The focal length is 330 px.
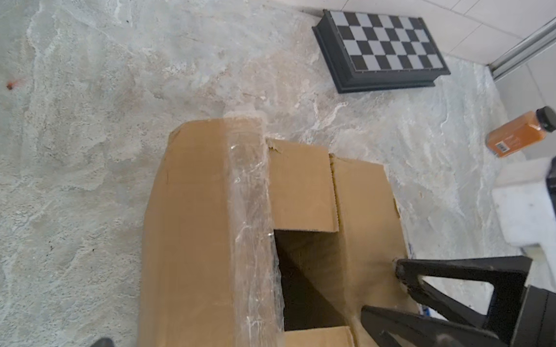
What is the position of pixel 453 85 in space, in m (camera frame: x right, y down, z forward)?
(0.365, -0.170, 0.677)

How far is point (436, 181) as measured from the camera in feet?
1.789

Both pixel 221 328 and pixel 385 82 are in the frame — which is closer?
pixel 221 328

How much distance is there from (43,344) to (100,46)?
294 mm

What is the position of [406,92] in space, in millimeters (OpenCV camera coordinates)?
(235, -138, 598)

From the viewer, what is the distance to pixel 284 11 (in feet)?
1.764

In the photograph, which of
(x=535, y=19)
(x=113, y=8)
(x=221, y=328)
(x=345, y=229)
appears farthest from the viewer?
(x=535, y=19)

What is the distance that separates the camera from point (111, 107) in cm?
36.0

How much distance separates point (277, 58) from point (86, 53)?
0.828 feet

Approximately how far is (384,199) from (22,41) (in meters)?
0.402

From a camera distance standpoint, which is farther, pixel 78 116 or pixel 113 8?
pixel 113 8

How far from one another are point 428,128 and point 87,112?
1.752 ft

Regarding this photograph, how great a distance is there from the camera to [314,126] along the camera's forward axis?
475 millimetres

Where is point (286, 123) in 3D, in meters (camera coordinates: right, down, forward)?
(0.011, -0.065, 0.456)

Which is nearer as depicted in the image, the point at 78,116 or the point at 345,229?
the point at 345,229

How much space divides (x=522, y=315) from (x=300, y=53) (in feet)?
1.433

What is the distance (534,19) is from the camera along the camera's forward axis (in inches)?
26.91

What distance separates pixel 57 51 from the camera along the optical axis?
14.04 inches

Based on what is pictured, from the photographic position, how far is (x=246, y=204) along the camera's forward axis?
0.600ft

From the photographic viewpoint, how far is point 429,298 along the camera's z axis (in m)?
0.233

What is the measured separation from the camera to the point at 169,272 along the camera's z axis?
169 millimetres

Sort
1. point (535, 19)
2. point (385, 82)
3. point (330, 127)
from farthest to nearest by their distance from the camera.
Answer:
point (535, 19) > point (385, 82) > point (330, 127)
